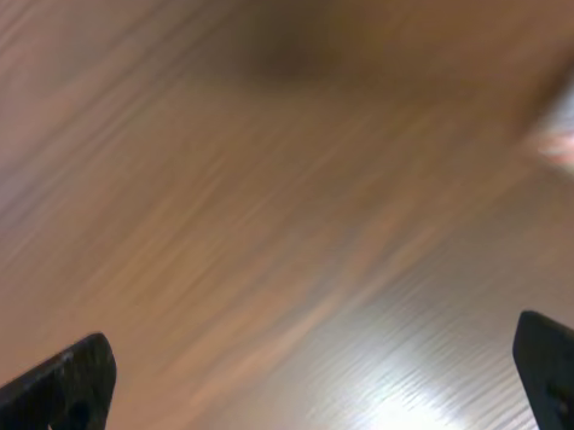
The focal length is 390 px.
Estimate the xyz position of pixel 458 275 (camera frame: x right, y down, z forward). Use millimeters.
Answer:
(105, 37, 235)

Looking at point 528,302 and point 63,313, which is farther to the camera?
point 63,313

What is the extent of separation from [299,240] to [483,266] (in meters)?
0.11

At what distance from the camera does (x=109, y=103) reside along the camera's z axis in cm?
26.9

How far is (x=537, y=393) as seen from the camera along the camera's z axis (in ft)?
0.28

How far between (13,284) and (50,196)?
0.07 meters

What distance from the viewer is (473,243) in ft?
0.76

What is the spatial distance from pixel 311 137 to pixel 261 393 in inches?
6.71

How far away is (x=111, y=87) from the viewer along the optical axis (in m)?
0.27

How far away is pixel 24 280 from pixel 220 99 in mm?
190

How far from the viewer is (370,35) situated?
0.24 meters

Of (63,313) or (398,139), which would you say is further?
(63,313)

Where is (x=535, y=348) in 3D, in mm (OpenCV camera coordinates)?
(55, 29, 84)

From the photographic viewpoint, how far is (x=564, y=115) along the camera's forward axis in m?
0.22

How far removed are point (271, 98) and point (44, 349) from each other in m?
0.24

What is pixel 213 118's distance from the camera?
10.17 inches

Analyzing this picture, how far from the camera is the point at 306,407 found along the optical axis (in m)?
0.26

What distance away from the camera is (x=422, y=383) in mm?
241

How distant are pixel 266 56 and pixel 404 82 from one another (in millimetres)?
89

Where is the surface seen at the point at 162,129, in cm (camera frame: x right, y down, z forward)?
(-8.3, -5.7, 26.4)

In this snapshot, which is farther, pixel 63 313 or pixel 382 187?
pixel 63 313
